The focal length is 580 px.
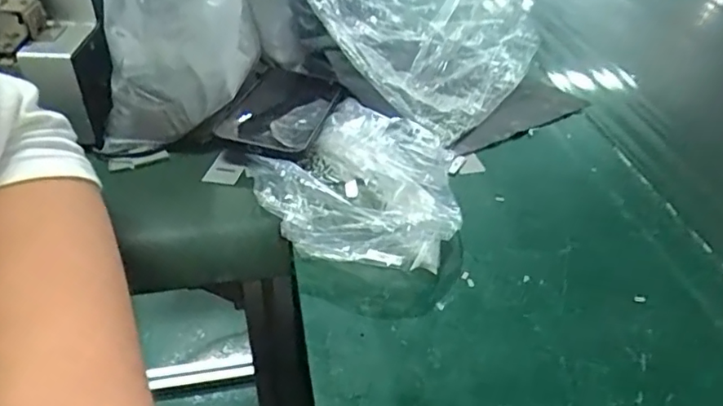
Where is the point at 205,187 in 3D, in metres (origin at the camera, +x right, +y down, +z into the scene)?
(-0.115, -0.012, 0.428)

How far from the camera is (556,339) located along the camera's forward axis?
0.34 meters

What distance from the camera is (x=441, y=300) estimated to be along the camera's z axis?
35.8 cm

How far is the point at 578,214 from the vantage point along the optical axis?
425 millimetres

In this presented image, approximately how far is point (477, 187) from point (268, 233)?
16.6 centimetres

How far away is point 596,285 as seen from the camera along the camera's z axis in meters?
0.37

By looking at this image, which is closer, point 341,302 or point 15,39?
point 341,302

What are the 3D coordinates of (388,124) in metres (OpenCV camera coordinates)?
(0.021, -0.062, 0.454)

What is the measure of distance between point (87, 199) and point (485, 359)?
0.783 feet

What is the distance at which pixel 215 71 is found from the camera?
46.3cm

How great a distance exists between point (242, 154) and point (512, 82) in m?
0.29

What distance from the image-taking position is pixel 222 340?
1201 millimetres

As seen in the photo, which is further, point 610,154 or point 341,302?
point 610,154

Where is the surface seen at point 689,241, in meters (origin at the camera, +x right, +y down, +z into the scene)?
(0.229, 0.027, 0.405)

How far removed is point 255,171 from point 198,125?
0.07 m

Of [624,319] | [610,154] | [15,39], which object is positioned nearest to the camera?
[624,319]

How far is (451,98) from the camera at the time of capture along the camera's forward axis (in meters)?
0.53

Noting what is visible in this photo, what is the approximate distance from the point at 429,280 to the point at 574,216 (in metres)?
0.13

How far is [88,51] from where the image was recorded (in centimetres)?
44.7

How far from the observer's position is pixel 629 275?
379 mm

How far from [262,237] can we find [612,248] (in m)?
0.24

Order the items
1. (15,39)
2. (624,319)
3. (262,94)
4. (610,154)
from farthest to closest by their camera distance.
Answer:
(262,94), (610,154), (15,39), (624,319)

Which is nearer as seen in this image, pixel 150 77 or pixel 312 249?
pixel 312 249
